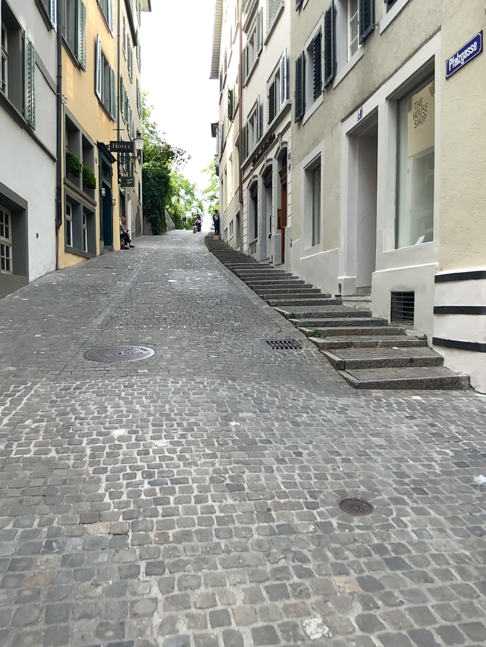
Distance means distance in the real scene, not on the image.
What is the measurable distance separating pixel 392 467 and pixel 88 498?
1.81 m

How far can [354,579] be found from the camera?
2215 millimetres

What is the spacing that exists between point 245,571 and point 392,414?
8.04ft

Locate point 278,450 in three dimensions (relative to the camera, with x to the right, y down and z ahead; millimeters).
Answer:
(235, 862, 3467)

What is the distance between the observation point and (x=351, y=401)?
4598 mm

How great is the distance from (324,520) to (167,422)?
4.98 ft

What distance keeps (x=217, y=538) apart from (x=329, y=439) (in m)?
1.44

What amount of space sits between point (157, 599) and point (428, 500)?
161cm

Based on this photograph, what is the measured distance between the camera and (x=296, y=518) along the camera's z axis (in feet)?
8.75

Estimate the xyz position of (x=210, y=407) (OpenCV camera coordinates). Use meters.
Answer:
(-0.25, 0.71, 4.19)

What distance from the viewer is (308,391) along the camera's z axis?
4.76 metres

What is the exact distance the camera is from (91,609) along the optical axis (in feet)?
6.45

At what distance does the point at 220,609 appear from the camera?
2.00 m

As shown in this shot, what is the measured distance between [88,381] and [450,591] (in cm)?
325

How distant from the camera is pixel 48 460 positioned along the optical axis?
125 inches

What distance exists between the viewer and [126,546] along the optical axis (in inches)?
93.1

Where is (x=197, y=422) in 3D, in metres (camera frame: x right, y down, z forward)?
(-0.32, 0.76, 3.86)

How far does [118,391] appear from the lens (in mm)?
4363
